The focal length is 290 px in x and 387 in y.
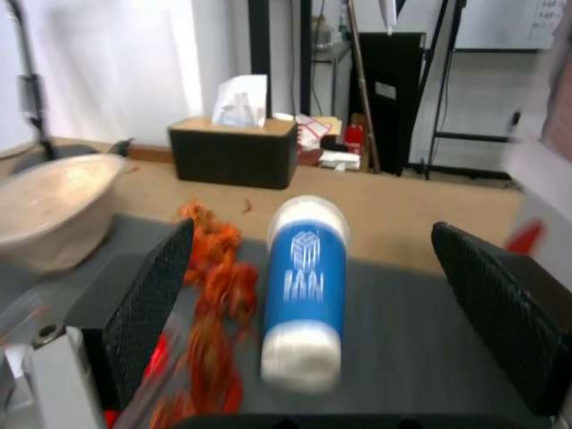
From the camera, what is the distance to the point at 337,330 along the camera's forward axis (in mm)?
236

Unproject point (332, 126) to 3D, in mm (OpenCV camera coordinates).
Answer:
(179, -261, 1133)

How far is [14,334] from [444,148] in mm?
2829

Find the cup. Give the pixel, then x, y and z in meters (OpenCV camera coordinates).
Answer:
(305, 279), at (0.016, 0.042, 0.249)

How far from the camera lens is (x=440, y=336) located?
0.290 m

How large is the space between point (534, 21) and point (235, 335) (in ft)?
8.383

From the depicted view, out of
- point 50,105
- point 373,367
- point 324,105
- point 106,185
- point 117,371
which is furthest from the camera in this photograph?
point 324,105

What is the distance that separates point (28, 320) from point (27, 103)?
0.428 m

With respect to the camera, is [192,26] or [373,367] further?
[192,26]

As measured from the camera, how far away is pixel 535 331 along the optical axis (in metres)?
0.071

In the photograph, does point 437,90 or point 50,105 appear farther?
point 437,90

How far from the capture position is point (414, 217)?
18.13 inches

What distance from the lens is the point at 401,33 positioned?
215.1 centimetres

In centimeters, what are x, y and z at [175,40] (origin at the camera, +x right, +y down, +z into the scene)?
(-20.8, -24.5, 53.9)

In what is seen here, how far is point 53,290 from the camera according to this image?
328 millimetres

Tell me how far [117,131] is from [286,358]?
0.688 metres

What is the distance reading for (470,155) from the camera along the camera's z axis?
8.134ft

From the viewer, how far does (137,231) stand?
1.410 feet
